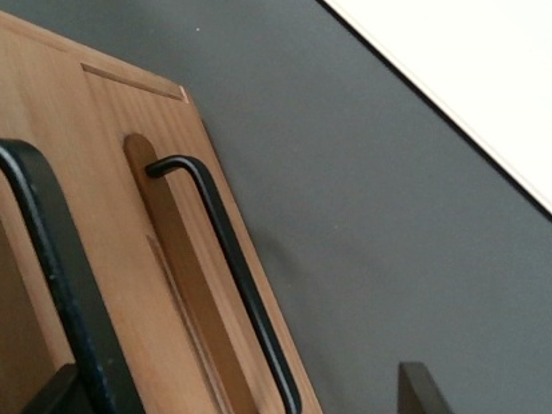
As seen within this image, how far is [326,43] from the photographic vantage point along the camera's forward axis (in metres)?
0.391

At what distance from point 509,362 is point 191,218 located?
25.1cm

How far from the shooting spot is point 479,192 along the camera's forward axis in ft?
1.216

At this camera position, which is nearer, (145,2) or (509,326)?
(509,326)

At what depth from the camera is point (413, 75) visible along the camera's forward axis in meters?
0.374

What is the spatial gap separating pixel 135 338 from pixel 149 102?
6.77 inches

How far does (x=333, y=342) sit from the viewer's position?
1.334ft

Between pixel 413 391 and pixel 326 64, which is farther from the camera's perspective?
pixel 326 64

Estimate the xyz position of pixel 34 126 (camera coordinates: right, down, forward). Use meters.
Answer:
(-0.102, -0.034, 0.214)

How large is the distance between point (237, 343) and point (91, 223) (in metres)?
0.123

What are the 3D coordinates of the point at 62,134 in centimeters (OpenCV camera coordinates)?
(-9.7, -3.3, 23.2)

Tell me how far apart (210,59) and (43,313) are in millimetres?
286

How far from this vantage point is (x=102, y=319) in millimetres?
145

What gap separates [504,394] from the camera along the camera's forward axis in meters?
0.376

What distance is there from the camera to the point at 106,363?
13.9 centimetres

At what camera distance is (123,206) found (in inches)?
10.03

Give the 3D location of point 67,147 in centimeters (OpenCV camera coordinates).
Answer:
(-9.4, -2.7, 23.1)

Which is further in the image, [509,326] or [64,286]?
[509,326]

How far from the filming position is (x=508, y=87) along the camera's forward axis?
358mm

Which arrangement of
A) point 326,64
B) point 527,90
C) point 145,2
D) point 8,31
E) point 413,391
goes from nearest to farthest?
point 413,391, point 8,31, point 527,90, point 326,64, point 145,2

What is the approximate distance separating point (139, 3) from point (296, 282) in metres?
0.267

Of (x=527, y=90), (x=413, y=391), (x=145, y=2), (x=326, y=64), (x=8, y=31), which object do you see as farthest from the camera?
(x=145, y=2)

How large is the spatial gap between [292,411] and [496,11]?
0.298m
